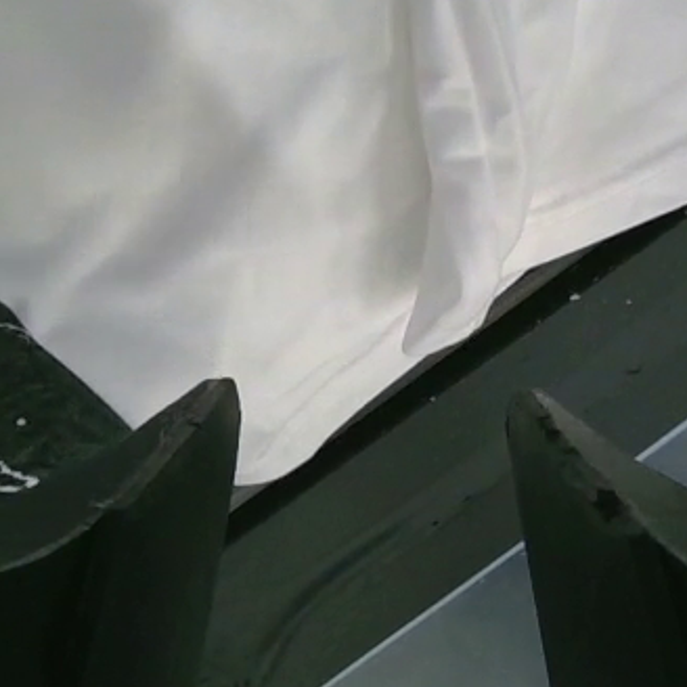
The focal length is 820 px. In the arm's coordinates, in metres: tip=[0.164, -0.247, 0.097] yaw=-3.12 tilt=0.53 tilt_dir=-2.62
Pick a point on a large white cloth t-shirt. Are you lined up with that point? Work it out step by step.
Large white cloth t-shirt: at (244, 76)
Spot straight below the gripper: (246, 221)
Gap right in the image ≈ 0.004 m
Gap up in the image ≈ 0.035 m
Image right, in the arm's axes = (cos(yaw), sin(yaw)) = (cos(-3.12), sin(-3.12)) = (-1.000, -0.022)
Image up, in the arm's axes = (-sin(yaw), cos(yaw)) = (0.022, -1.000)
Move = gap right × image right + gap up × image up = 0.004 × (-1.000, -0.022) + 0.035 × (0.022, -1.000) = (-0.003, -0.035) m
Goal = tip + move = (0.164, -0.247) + (-0.003, -0.035) = (0.161, -0.282) m
Distance to move = √((-0.003)² + (-0.035)²) = 0.035 m
Lined up (within 0.02 m)? 0.035 ≥ 0.02, so no
